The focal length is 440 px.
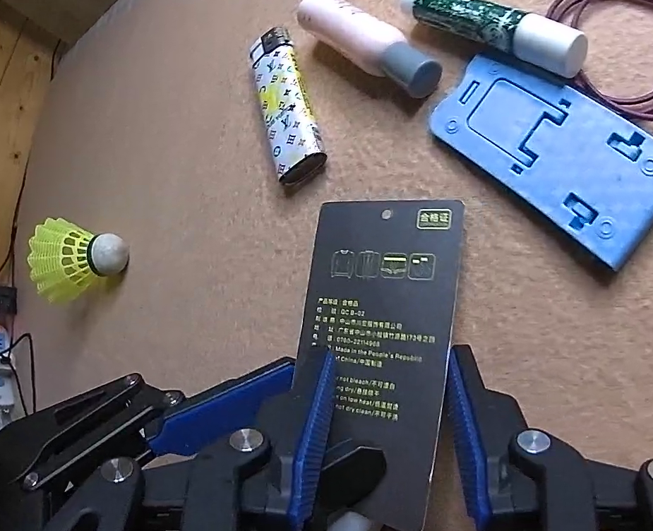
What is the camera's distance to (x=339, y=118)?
16.4 centimetres

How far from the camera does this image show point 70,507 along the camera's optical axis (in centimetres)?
6.2

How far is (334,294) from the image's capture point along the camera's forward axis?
13.5 centimetres

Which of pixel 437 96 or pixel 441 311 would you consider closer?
pixel 441 311

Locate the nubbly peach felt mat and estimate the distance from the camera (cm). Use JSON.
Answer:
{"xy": [634, 392], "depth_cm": 9.1}

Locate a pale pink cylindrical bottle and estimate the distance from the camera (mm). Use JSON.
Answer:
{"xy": [366, 42], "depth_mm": 138}

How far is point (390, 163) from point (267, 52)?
0.290 feet

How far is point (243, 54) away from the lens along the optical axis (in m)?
0.21

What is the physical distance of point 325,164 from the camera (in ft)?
0.54

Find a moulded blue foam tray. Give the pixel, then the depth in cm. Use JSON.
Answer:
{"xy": [563, 152], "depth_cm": 10.4}

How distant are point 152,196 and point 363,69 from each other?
16.0 cm

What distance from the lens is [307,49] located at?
181 millimetres

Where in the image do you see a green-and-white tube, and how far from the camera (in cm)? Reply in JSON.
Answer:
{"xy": [493, 28], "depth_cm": 11.1}

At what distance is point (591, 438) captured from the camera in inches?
3.81

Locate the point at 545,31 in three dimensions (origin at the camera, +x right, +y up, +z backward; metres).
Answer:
(0.060, 0.067, -0.099)

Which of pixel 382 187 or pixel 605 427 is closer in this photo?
pixel 605 427

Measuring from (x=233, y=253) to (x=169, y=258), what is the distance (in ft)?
0.18

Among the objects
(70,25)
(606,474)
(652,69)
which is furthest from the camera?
(70,25)

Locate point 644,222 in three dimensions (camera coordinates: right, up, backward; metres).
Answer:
(0.079, 0.010, -0.088)

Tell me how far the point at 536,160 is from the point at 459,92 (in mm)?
37

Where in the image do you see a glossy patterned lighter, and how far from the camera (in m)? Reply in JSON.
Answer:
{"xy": [288, 109], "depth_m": 0.168}

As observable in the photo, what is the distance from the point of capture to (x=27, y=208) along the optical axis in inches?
20.00
